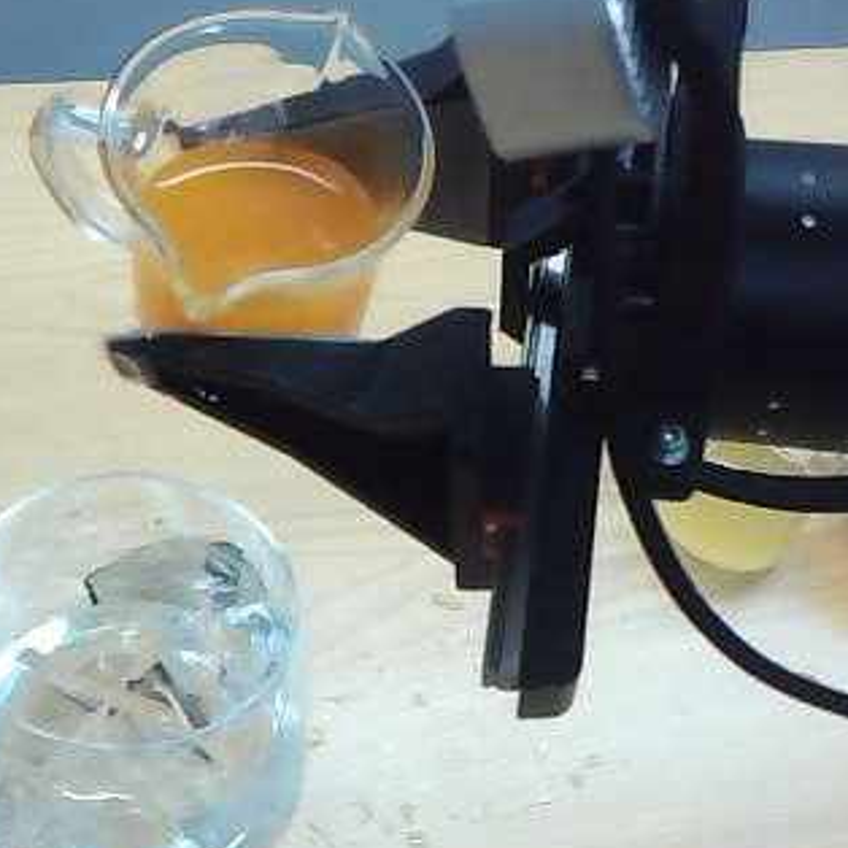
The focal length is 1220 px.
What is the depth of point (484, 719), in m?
0.457
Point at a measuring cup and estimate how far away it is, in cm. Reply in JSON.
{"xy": [249, 155], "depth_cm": 23.6}
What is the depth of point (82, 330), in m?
0.572
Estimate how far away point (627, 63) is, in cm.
14.9
